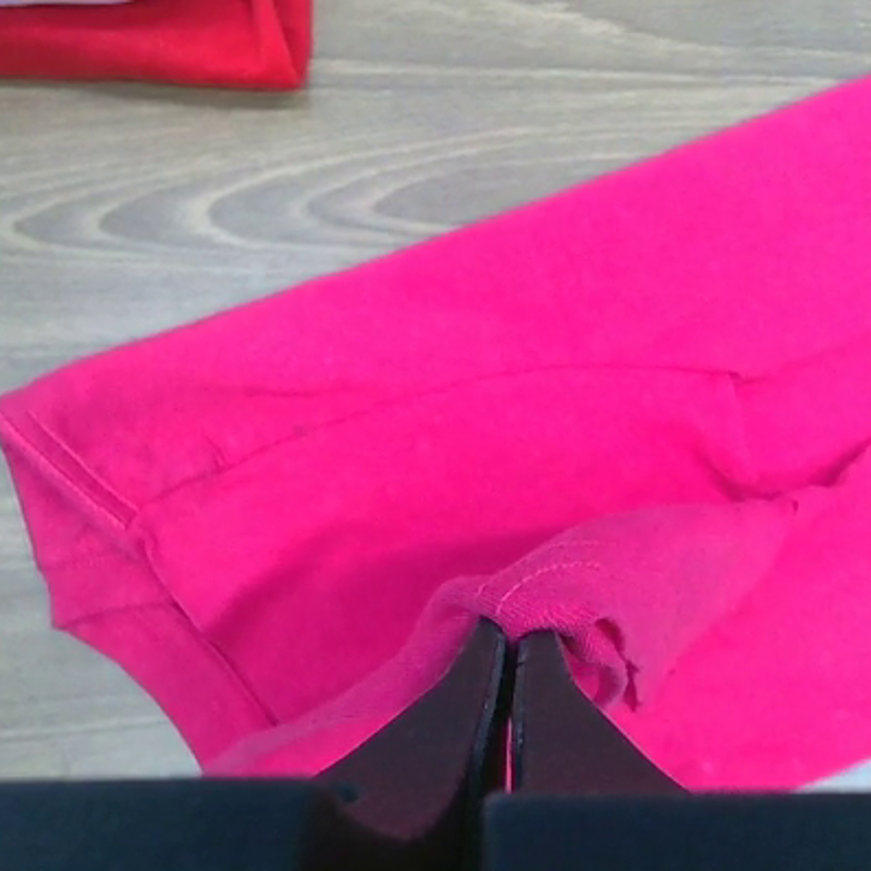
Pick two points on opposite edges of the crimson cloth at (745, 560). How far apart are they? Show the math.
Physical span ≈ 23.8 cm
Endpoints: (604, 178), (824, 772)
Span in the image = √((824 - 604)² + (772 - 178)²) = 633 px
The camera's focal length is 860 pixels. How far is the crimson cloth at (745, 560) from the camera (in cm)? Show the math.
Distance from the camera = focal length · physical span / span in the image = 860 · 23.8 / 633 = 32.3 cm
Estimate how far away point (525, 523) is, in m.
0.307
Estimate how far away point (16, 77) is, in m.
0.286
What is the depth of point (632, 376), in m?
0.312
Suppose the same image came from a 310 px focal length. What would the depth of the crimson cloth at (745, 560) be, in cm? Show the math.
Distance from the camera = focal length · physical span / span in the image = 310 · 23.8 / 633 = 11.7 cm
